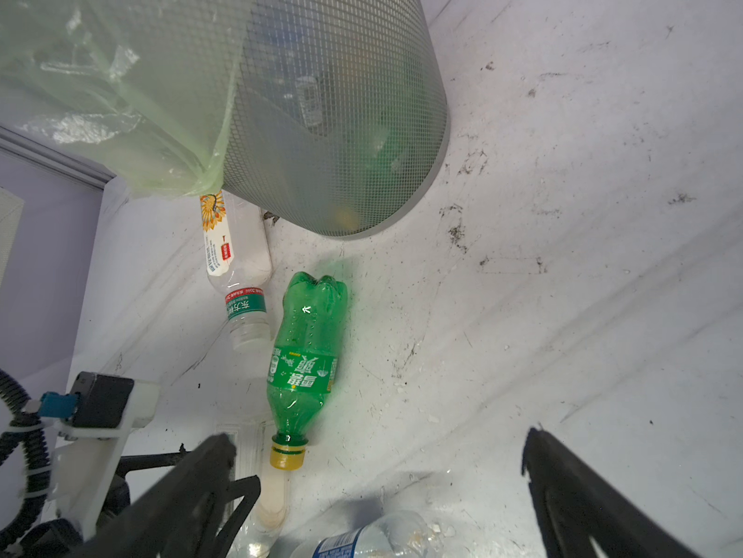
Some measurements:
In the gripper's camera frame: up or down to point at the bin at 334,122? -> Up
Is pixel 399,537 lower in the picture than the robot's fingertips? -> Yes
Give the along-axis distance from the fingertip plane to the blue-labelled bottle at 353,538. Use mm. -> 62 mm
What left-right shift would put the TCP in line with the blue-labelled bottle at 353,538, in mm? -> Left: 17 mm
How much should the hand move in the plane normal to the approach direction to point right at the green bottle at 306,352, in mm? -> Left: 62 mm, then down: 94 mm
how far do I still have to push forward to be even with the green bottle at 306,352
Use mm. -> 154 mm
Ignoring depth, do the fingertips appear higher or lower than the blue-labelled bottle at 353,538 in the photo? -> Higher
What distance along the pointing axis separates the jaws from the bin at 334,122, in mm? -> 162 mm
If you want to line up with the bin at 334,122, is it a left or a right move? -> Left
